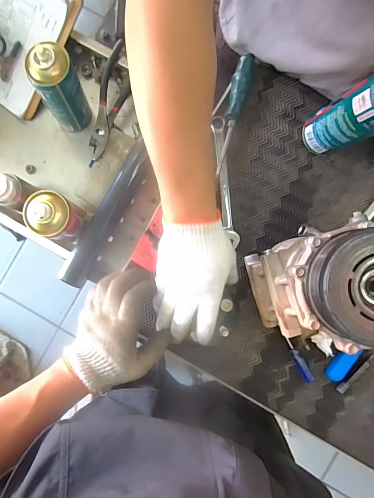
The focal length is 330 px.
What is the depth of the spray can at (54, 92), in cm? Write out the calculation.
Edge pixels: (37, 43), (77, 132)
Real span ≈ 15.3 cm
Apparent span = √((77 - 37)² + (132 - 43)²) = 98 px
Depth = focal length · real span / apparent span = 330 · 15.3 / 98 = 51.5 cm
